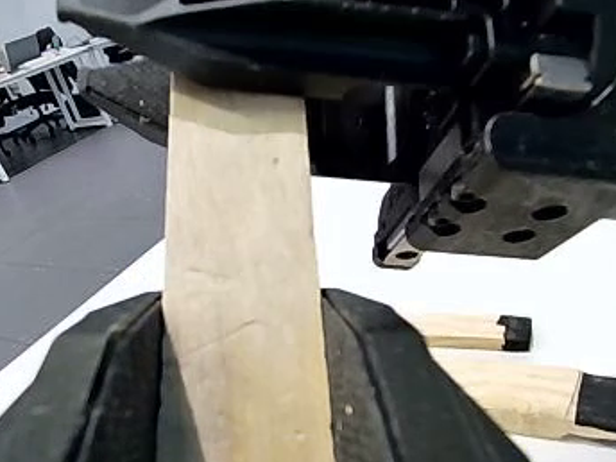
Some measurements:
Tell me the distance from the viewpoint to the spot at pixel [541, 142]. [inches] Approx. 3.7 in
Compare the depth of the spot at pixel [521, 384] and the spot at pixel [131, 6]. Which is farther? The spot at pixel [521, 384]
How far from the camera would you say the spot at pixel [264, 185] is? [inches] Approx. 4.1 in
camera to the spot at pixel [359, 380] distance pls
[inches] Approx. 2.8 in
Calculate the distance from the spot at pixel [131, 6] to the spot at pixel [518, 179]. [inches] Approx. 3.1 in
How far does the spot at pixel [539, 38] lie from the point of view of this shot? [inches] Approx. 4.1 in
